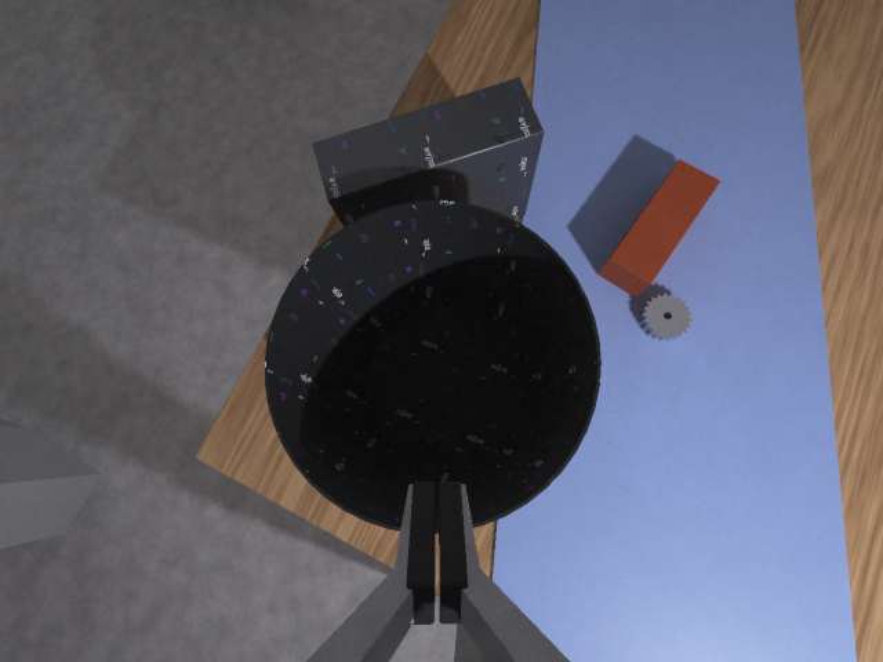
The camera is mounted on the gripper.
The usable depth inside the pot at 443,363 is 14 cm.
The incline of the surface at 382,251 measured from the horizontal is 86 degrees.
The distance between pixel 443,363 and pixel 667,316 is 20 cm.
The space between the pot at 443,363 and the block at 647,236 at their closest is 8 cm.
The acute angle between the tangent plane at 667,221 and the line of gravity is 90 degrees.
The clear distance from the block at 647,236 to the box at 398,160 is 9 cm.
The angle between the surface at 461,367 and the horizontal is 0 degrees.
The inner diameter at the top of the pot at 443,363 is 18 cm.
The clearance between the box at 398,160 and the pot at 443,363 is 4 cm.
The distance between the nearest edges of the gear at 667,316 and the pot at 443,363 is 10 cm.
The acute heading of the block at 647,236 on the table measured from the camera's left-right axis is 53 degrees.
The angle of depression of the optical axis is 75 degrees.
